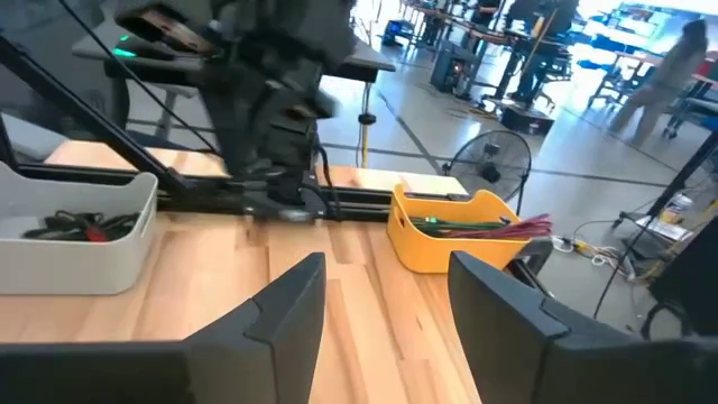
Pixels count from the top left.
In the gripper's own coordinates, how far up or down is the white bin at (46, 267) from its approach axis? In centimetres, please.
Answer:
Go 12.4 centimetres down.
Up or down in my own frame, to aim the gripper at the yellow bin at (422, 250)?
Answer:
Move the gripper down.
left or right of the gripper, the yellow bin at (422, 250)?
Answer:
Right.
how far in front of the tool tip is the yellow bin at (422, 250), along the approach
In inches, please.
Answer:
14.0 inches in the pointing direction.
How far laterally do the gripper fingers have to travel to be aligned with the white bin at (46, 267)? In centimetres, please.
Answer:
Maybe 31.0 centimetres to the left.
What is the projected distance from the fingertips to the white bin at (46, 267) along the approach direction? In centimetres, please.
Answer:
Something like 20.7 centimetres.
